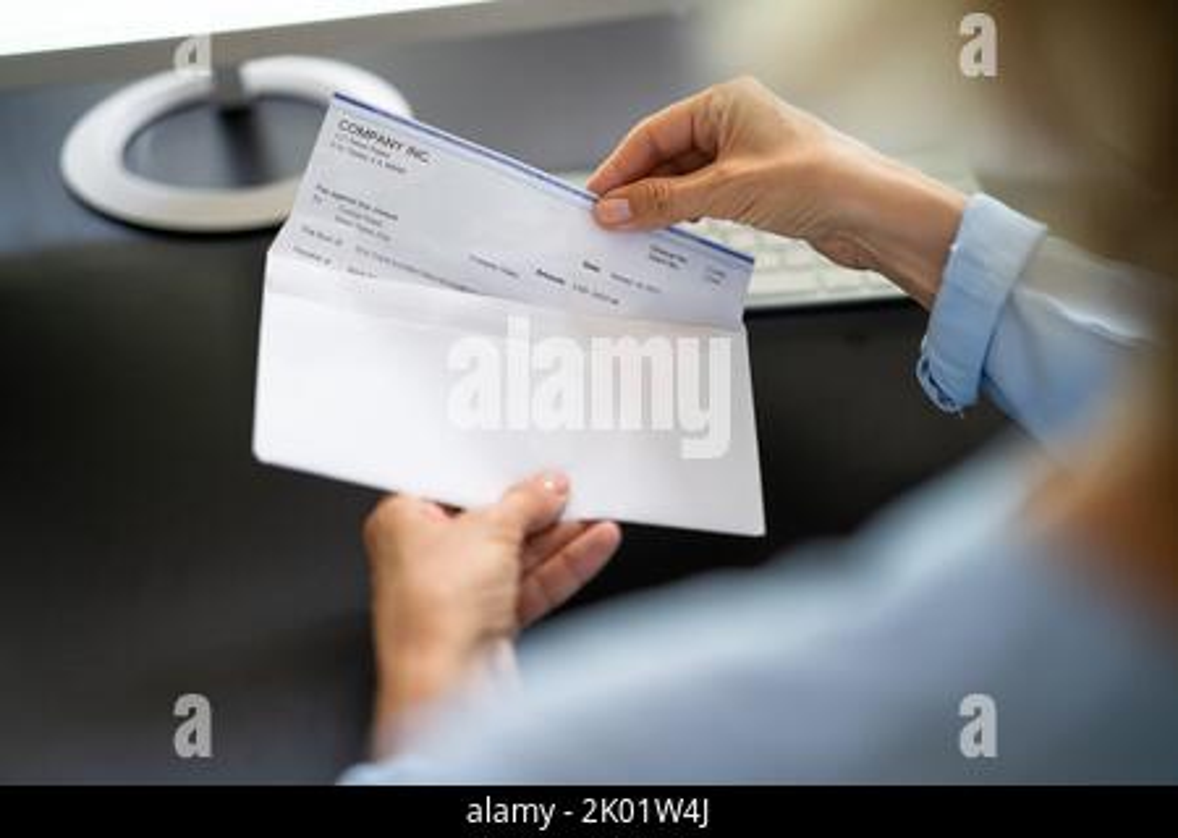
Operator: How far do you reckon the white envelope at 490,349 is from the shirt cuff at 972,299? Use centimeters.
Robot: 22.6 centimetres
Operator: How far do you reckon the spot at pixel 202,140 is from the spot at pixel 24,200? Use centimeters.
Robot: 11.4 centimetres
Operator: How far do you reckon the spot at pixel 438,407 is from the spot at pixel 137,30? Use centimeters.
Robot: 29.7 centimetres
